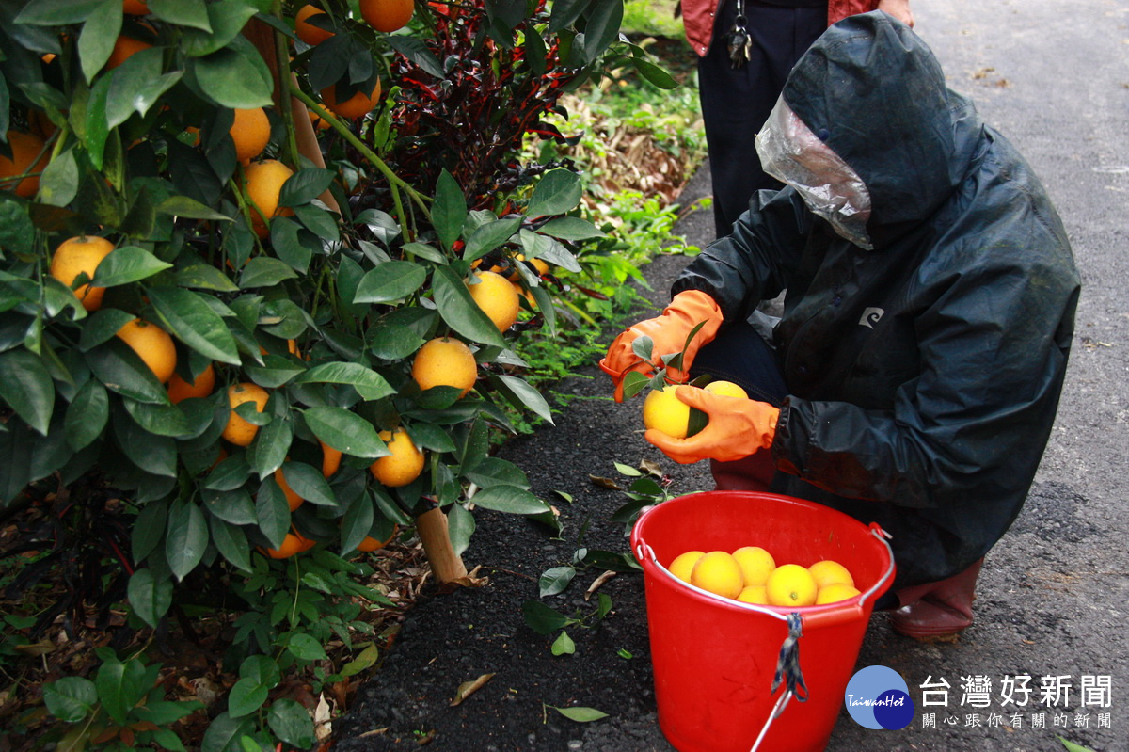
Is the rubber boot located at column 937, row 608 out past 3 metres from the camera?
no

Estimate the true distance between the rubber boot located at column 937, row 608 and the rope tied to bucket located at column 790, row 661. Measure in metres.
0.50

Please compute the straight-line distance between the ripe orange located at column 265, row 191 and the red plastic bucket located at column 751, row 636. Measure in metres.
0.79

Tell me how far into the scene the red plastic bucket located at column 751, row 636 sits, measured from the camera. Measure in metres.
1.58

What is the depth value of the spot at column 1016, row 577, in metres?
2.11

I'd like the distance from the camera to the spot at column 931, row 120. Measure in metres.
1.74

I want to know how far the ripe orange located at column 265, row 191 is from the camera. Measure in metres.
1.49

